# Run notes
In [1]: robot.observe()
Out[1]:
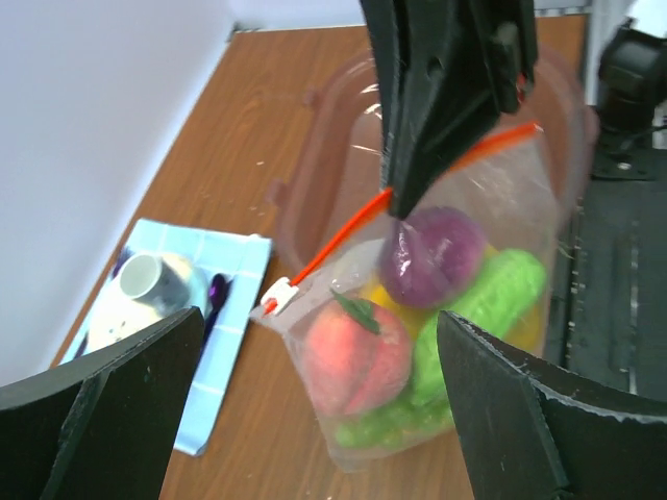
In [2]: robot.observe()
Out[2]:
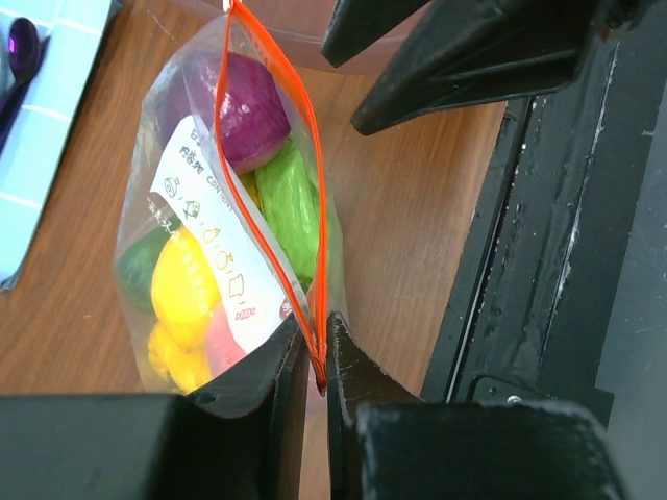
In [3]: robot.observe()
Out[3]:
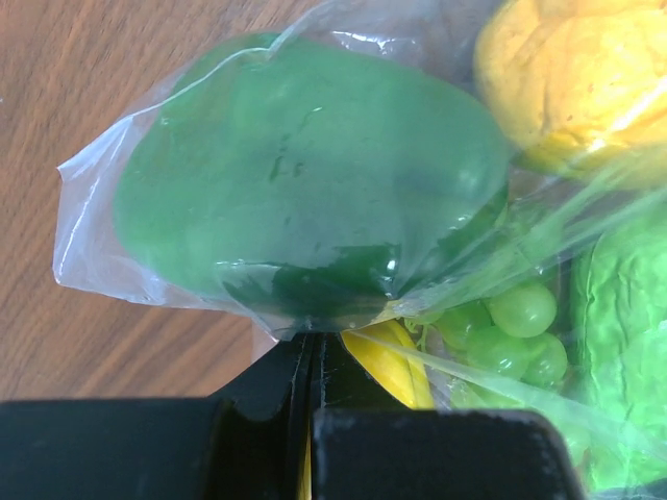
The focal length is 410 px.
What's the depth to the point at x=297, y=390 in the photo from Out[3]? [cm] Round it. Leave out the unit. 8
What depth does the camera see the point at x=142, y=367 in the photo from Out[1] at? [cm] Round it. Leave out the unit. 10
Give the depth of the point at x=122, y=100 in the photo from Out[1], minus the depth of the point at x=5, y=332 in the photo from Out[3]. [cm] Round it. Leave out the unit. 47
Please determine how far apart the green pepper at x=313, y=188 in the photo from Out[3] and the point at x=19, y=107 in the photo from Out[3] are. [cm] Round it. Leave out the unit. 15
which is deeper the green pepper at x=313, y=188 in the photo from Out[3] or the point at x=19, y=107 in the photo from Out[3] point at x=19, y=107 in the photo from Out[3]
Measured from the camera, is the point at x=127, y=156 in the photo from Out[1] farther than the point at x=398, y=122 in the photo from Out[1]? Yes.
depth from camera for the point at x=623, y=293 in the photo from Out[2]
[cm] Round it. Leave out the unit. 35
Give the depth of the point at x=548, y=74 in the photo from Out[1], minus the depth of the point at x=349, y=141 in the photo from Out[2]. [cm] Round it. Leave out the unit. 14
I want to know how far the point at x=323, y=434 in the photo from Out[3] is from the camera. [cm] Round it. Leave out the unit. 3
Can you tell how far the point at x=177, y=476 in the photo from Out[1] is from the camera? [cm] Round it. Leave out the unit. 51
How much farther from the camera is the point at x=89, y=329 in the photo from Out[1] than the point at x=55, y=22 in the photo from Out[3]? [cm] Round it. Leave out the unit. 50
